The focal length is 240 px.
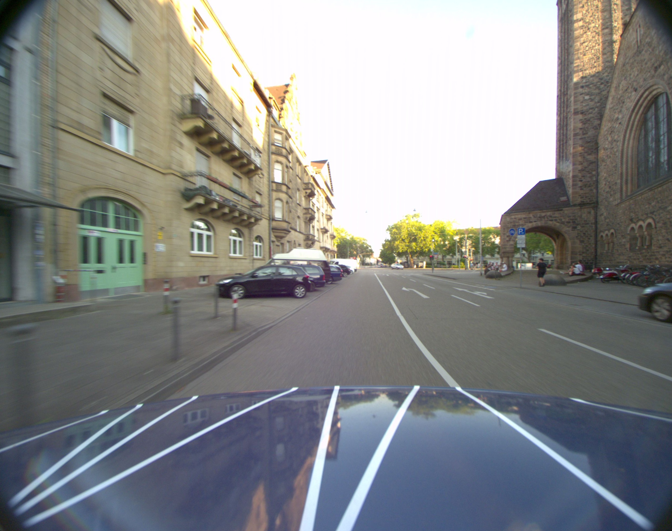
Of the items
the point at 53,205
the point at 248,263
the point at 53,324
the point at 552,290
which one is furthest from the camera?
the point at 248,263

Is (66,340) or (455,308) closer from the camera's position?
(66,340)

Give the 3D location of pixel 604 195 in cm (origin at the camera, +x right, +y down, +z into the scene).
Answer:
(2341, -634, 2070)

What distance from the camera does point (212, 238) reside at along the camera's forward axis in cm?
1367

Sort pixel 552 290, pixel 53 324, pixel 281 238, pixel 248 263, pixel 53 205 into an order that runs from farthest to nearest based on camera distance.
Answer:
pixel 281 238
pixel 248 263
pixel 552 290
pixel 53 205
pixel 53 324

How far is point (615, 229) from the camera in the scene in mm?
18748

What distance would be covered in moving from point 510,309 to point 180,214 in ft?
47.0

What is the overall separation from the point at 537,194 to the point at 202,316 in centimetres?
3329

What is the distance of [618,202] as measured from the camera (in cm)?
1853

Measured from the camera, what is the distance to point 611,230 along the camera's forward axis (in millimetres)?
19419

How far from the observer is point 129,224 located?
10.1 metres

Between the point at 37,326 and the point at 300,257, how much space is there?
10810 millimetres

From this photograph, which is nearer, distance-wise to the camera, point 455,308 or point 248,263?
point 455,308

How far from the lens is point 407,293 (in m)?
12.9

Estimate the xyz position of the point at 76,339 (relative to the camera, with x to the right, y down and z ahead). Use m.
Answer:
(-5.22, 1.42, 4.72)

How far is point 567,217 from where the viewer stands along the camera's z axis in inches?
912

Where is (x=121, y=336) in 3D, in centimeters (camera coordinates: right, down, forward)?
(-449, 142, 491)

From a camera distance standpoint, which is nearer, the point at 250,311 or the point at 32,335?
the point at 32,335

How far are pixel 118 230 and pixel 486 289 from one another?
18192 mm

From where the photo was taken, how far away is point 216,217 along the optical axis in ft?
43.6

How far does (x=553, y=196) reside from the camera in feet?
81.4

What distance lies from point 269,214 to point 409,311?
17476 millimetres

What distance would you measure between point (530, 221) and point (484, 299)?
830 inches
